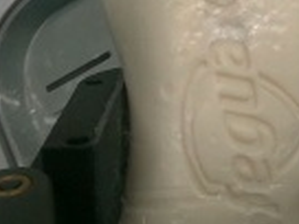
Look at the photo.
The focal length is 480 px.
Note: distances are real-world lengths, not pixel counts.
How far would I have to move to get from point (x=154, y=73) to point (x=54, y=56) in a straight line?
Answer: Just about 7.7 cm.
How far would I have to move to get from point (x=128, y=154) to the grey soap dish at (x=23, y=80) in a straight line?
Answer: Just about 7.7 cm.
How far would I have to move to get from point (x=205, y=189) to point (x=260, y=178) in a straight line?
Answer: Just about 1.0 cm.
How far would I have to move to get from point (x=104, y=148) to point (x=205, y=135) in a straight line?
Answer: Just about 1.9 cm.
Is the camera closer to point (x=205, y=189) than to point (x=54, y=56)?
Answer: yes
